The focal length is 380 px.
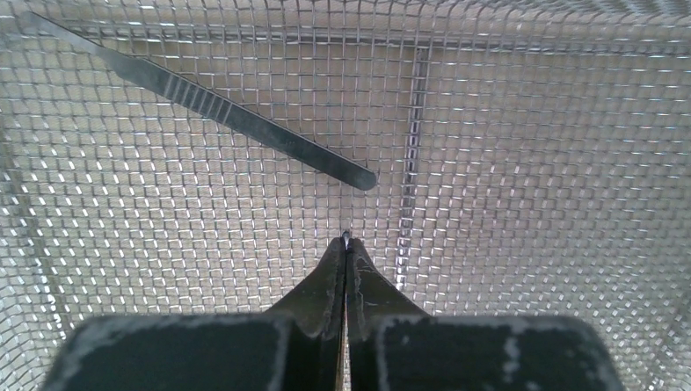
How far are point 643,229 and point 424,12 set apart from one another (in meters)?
0.139

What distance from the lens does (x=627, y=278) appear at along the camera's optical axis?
0.581 feet

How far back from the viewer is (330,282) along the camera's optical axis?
97 mm

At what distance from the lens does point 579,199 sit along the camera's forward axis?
0.159 metres

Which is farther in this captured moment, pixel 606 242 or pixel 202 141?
pixel 606 242

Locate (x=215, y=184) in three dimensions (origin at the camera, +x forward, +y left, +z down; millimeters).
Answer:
(151, 51, -4)

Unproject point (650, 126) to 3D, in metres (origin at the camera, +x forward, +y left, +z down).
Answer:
(0.148, -0.122, -0.028)

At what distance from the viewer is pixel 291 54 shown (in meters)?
0.133

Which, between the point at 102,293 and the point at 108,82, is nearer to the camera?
the point at 108,82

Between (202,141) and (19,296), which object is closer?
(202,141)

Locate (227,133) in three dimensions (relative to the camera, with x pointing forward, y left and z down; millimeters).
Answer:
(143, 44, -23)

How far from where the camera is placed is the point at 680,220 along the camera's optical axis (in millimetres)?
166

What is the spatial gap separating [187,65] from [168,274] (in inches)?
3.54

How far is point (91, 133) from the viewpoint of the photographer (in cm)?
14.1

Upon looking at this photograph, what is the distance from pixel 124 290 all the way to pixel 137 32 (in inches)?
4.31

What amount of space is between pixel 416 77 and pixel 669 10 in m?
0.091

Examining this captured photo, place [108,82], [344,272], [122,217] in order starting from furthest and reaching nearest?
[122,217], [108,82], [344,272]

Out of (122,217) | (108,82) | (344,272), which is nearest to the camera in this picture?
(344,272)

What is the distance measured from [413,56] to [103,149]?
0.395 feet

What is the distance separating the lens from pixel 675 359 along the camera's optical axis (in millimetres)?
198

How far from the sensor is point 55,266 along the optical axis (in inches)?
6.39

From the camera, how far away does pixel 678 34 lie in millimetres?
134

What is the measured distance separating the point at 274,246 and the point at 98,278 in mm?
80
